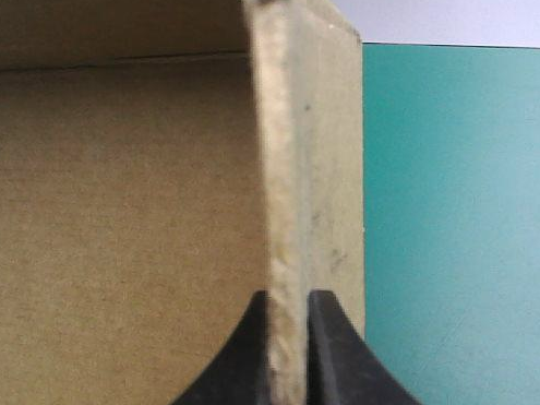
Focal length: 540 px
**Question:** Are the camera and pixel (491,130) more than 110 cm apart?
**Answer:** no

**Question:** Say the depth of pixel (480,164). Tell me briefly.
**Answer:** By my estimate, pixel (480,164) is 48.3 cm from the camera.

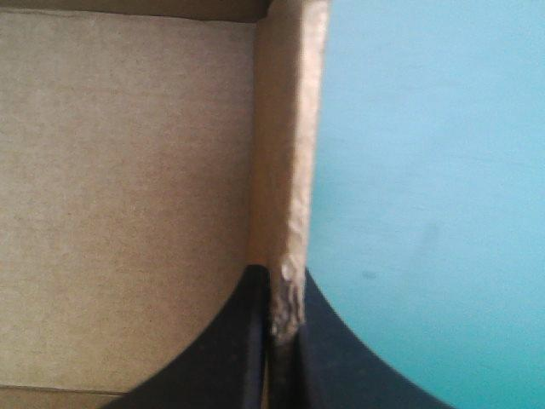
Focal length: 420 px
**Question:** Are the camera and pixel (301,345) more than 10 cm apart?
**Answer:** no

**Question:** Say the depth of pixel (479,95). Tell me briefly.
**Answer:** By my estimate, pixel (479,95) is 19.7 cm from the camera.

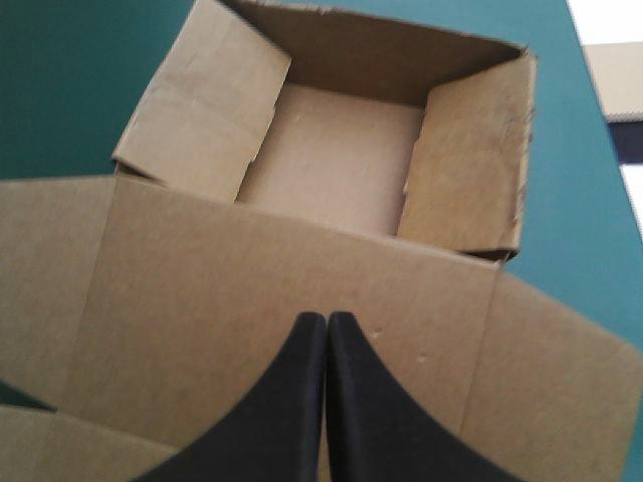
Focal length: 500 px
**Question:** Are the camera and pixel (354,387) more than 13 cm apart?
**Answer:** no

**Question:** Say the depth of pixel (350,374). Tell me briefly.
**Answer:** By my estimate, pixel (350,374) is 8.9 cm from the camera.

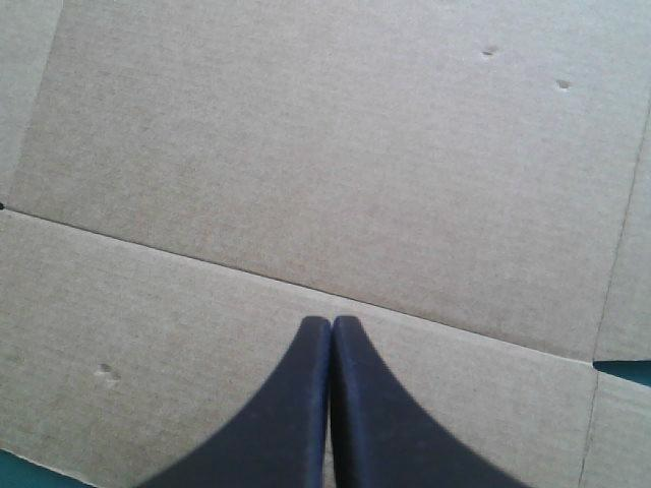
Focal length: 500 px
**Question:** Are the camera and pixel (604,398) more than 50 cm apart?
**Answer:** no

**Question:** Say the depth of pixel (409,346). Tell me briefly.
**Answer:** By my estimate, pixel (409,346) is 22.5 cm from the camera.

